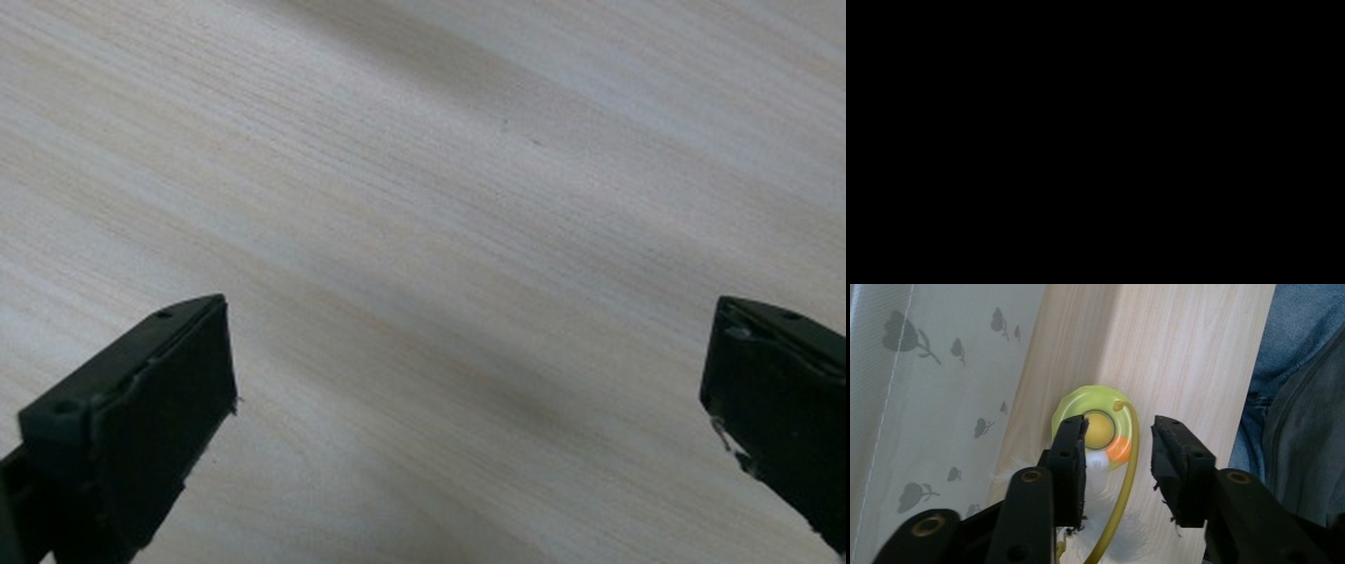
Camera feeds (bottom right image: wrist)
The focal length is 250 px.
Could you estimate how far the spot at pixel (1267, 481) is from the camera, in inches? 12.5 inches.
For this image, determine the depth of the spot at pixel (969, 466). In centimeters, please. 22.5 centimeters.
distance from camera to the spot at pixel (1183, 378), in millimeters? 292 millimeters.
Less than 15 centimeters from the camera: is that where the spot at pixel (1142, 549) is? No.
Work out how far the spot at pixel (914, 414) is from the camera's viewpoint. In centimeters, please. 14.1 centimeters.
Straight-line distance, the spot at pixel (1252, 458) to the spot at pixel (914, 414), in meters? 0.366 meters.
